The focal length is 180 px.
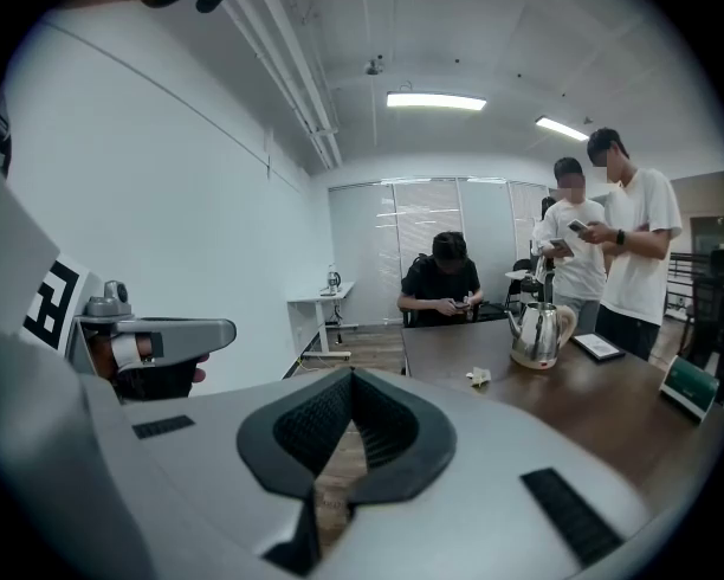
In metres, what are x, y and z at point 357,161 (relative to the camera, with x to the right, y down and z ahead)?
(-0.057, -2.173, 2.627)

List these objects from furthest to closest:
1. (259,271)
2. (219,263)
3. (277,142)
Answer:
(277,142), (259,271), (219,263)

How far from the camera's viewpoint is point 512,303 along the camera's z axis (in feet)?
9.09

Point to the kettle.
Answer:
(535, 336)

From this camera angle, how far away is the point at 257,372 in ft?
3.99

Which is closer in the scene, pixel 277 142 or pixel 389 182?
pixel 277 142

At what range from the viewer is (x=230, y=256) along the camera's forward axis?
104.8 centimetres

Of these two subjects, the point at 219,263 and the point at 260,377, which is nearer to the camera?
the point at 219,263

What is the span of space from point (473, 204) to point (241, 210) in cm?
333.0

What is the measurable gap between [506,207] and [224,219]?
4041 mm

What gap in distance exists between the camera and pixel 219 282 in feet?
3.12

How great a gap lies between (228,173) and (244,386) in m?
1.54

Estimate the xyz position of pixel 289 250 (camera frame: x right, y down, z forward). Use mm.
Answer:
(-819, -444, 1898)

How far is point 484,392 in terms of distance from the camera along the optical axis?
1.240ft

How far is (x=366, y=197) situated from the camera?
2743 millimetres

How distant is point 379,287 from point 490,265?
6.580 ft

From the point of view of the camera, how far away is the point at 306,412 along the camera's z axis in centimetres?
6.7

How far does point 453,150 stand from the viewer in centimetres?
247.6
